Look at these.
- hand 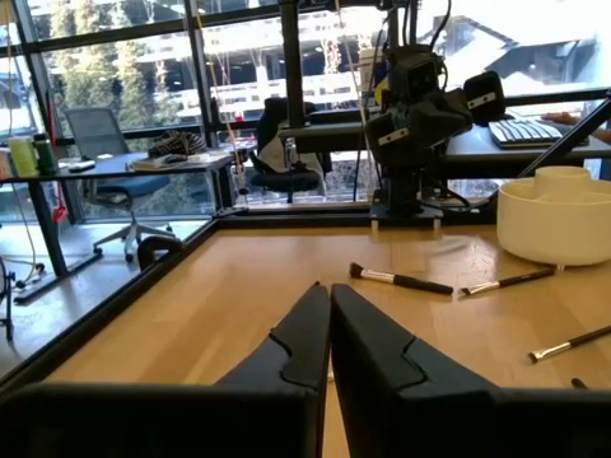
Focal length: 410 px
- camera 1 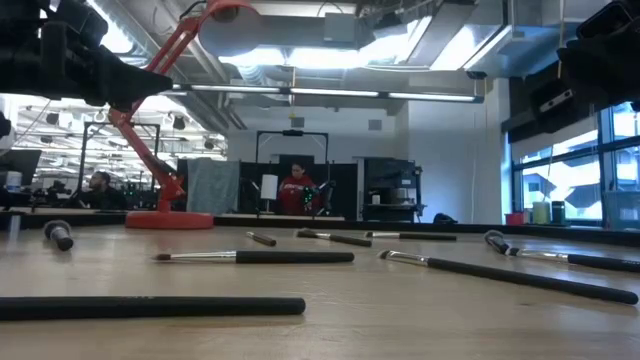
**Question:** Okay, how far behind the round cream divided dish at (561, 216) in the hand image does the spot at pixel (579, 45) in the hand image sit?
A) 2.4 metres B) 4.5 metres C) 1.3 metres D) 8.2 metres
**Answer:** A

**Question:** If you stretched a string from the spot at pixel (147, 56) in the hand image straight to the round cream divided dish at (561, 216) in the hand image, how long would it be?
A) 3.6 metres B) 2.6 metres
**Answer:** A

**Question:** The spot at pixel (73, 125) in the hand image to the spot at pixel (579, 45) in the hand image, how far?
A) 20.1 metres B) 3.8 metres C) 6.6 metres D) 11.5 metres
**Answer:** B

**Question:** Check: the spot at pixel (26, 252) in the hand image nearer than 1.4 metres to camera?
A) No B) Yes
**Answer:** A

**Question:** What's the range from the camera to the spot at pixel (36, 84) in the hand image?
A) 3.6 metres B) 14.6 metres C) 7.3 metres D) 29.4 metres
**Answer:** A

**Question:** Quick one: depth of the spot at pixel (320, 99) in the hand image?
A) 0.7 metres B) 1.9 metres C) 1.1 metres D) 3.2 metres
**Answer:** D

